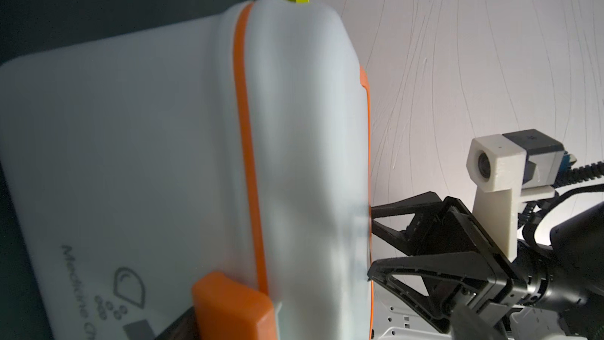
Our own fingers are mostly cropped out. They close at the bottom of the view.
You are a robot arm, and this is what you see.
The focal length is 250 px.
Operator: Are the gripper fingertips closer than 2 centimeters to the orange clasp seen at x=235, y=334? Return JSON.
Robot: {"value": false}
